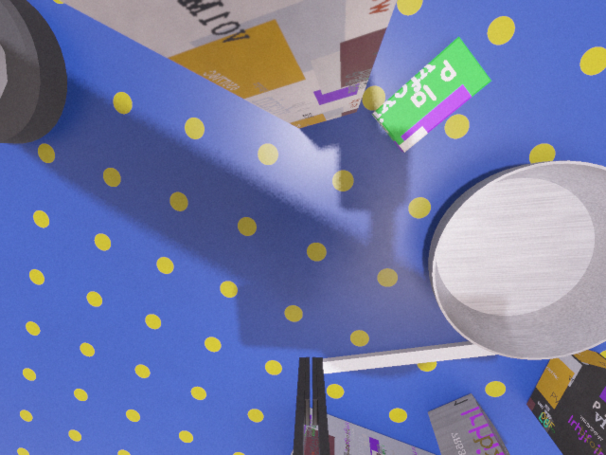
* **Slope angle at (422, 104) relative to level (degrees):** 0
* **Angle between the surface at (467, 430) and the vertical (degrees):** 0
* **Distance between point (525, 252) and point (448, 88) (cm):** 10
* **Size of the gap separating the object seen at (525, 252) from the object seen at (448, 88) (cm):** 4
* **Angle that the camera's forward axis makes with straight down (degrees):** 16
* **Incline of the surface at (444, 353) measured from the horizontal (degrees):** 2
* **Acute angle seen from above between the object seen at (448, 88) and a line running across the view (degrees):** 41
